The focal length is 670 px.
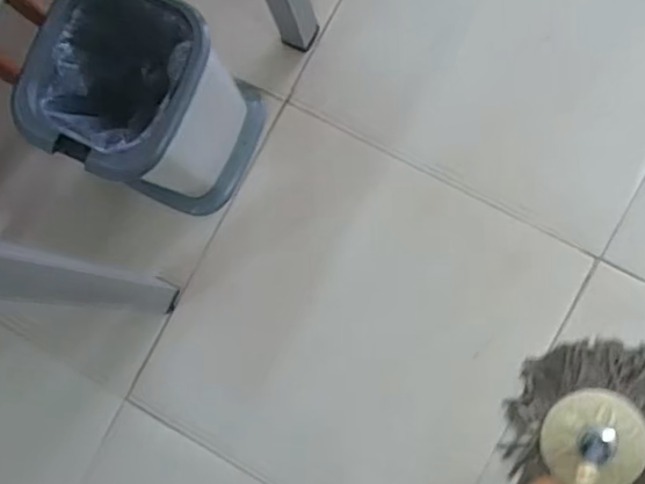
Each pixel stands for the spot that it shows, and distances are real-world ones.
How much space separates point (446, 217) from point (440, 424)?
345 millimetres

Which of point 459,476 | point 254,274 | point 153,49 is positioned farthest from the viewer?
point 254,274

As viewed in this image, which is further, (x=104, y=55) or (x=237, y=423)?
(x=237, y=423)

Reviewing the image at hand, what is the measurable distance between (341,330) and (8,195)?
0.674 m

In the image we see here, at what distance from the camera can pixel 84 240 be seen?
118.3 cm

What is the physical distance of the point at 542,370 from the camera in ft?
3.486

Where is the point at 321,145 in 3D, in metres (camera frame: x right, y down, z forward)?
(-0.001, -0.164, 1.164)

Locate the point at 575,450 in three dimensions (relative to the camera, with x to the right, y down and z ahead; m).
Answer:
(0.394, 0.324, 1.020)

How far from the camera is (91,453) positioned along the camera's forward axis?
1.159m

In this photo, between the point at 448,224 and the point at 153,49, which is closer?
the point at 153,49

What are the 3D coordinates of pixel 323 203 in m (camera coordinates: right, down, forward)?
(0.001, -0.065, 1.170)

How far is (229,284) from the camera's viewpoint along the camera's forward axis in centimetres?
118.4

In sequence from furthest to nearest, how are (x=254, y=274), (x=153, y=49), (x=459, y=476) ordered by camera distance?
(x=254, y=274) > (x=459, y=476) > (x=153, y=49)

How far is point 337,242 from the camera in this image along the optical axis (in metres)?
1.168

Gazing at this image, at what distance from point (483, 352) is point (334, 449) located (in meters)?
0.311

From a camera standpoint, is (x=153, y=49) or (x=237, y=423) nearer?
(x=153, y=49)

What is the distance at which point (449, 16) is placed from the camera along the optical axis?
1.173 meters

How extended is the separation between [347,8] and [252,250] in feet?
1.472

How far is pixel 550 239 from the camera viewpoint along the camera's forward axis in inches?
42.83

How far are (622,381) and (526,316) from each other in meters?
0.176

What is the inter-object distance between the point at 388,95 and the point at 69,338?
68.3cm

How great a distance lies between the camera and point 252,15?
4.023 feet

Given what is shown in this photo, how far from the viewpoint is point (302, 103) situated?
3.868 ft
